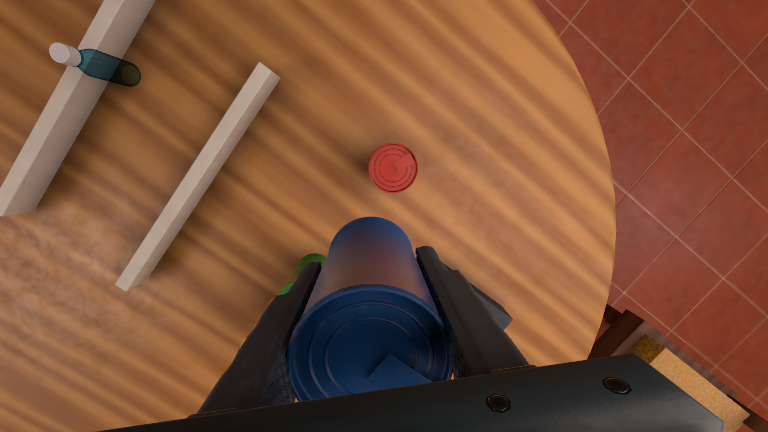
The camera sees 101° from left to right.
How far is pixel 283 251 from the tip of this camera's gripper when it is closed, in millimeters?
365

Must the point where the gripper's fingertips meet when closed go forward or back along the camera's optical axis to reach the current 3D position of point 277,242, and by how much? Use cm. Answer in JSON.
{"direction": "forward", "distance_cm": 32.4}

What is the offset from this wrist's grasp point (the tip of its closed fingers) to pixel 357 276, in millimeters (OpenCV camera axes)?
(-2, -12, -82)

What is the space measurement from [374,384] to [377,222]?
110mm

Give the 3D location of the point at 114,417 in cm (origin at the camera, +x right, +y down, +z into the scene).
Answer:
(-49.1, 36.7, 58.3)

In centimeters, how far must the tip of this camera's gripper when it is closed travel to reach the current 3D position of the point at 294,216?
34.7

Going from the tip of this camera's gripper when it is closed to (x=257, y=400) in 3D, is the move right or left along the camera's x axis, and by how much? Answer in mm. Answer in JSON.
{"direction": "left", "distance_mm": 27}

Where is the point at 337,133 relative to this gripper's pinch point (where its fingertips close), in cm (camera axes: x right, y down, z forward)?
(-6.4, -16.4, 29.3)

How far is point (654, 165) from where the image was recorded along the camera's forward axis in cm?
132.1

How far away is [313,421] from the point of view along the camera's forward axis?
0.066 meters

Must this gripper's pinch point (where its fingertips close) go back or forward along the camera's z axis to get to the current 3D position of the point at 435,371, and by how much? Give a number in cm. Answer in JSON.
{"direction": "back", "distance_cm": 8.2}

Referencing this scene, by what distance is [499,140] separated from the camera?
1.674 ft

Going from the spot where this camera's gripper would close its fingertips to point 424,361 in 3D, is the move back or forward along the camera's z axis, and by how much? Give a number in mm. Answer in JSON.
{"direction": "back", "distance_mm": 83}

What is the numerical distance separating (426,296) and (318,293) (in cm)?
4.3

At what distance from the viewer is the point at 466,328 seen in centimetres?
10.9

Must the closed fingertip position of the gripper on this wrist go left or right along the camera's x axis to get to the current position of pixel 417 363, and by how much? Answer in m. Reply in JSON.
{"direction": "right", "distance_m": 0.021}

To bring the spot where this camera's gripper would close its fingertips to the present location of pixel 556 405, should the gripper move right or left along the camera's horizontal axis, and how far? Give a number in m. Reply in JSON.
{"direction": "right", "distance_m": 0.042}

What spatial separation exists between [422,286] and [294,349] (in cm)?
5.6

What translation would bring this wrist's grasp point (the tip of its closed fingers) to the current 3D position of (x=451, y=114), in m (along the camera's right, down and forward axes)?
(0.114, -0.194, 0.294)

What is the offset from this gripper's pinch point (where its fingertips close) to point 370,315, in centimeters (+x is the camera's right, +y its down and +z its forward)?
(0.3, 0.1, -8.8)
